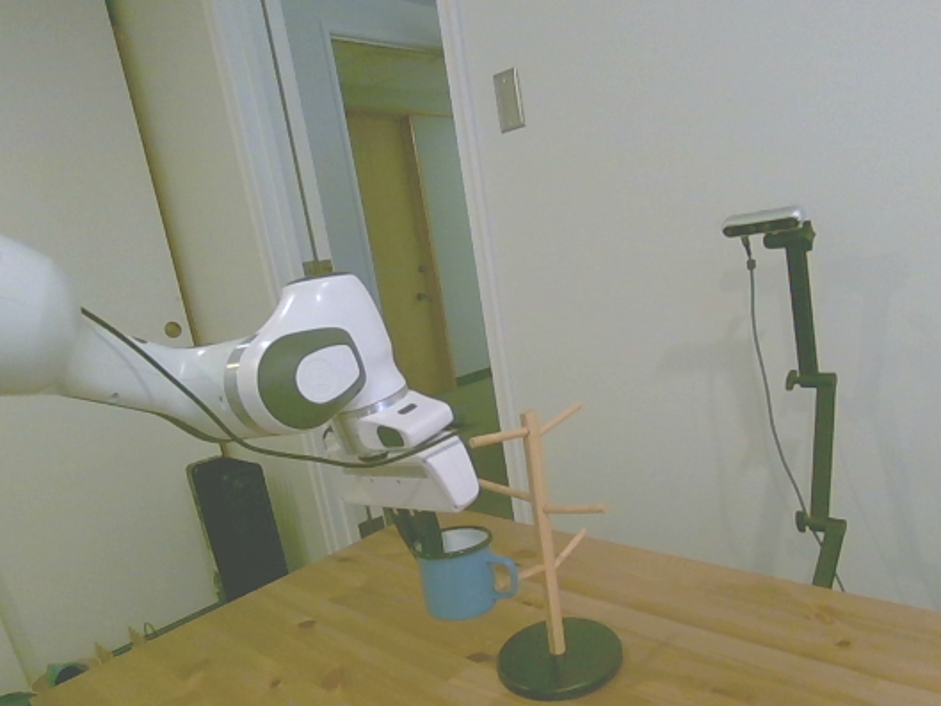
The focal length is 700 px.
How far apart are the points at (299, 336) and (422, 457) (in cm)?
15.9
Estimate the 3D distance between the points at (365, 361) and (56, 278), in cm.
26.8
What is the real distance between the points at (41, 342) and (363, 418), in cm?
28.9
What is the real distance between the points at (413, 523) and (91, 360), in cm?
33.9
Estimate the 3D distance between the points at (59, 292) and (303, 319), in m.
0.203
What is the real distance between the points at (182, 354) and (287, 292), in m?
0.111
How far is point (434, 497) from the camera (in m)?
0.708
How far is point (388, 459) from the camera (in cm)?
72.7
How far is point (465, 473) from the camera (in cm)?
70.1
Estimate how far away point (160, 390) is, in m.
0.625
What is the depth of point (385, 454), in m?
0.719
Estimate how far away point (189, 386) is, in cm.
64.2
